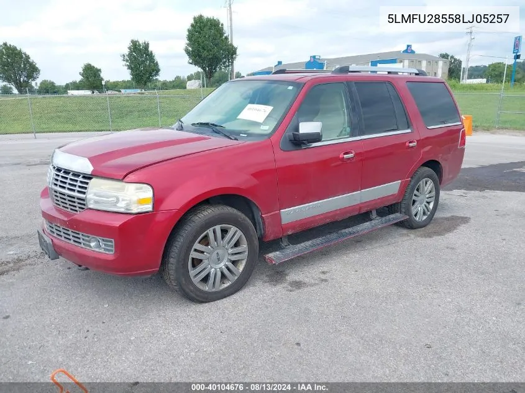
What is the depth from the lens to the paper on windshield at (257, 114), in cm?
423.4
